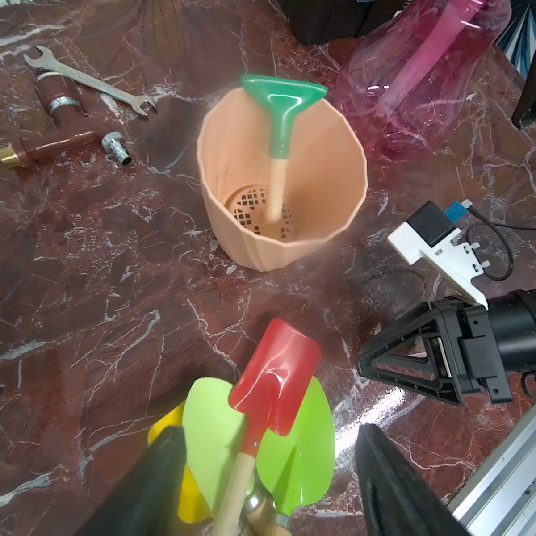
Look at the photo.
finger-to-brown tap fitting seen at <80, 131> gap (cm) ... 34.6
Up/down to aim the fingers at the wrench seen at <44, 62> (camera frame) ... up
sideways offset of the wrench seen at <44, 62> from fingertips (cm) ... left 25.5
the wrench seen at <44, 62> axial distance ahead of gripper (cm) ... 34.0
